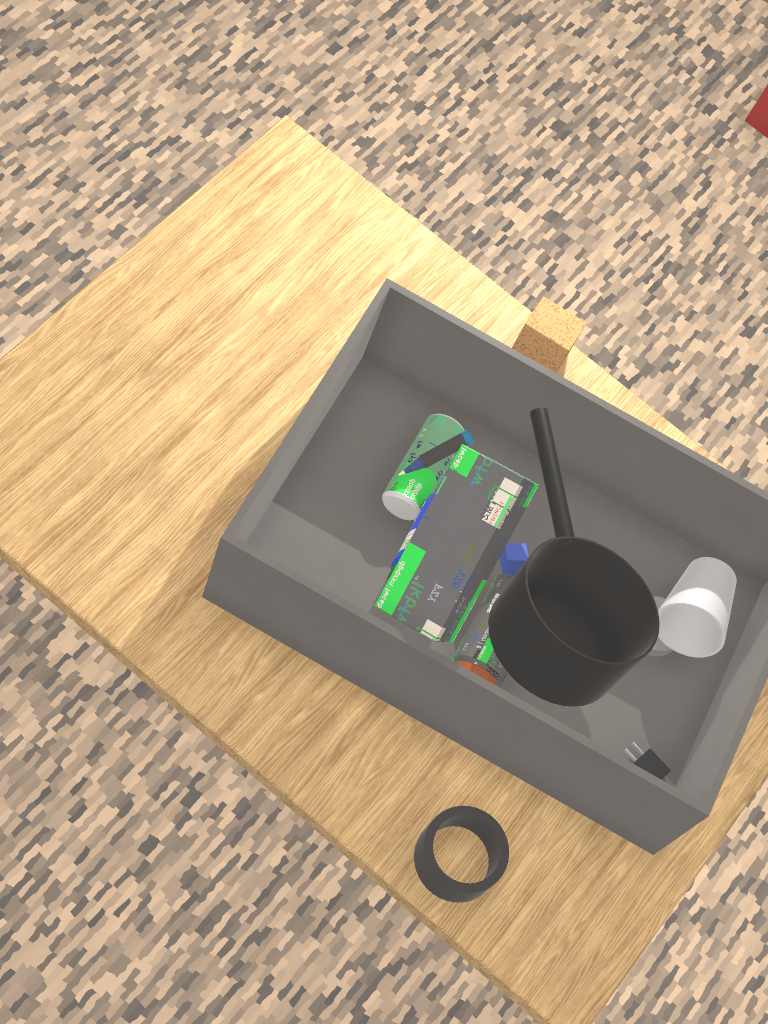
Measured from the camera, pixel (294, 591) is six feet away.
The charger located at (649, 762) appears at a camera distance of seven feet.
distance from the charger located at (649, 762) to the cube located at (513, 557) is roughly one foot
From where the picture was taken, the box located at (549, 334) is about seven feet away.
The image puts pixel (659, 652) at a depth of seven feet.
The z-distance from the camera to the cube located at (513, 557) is seven feet.
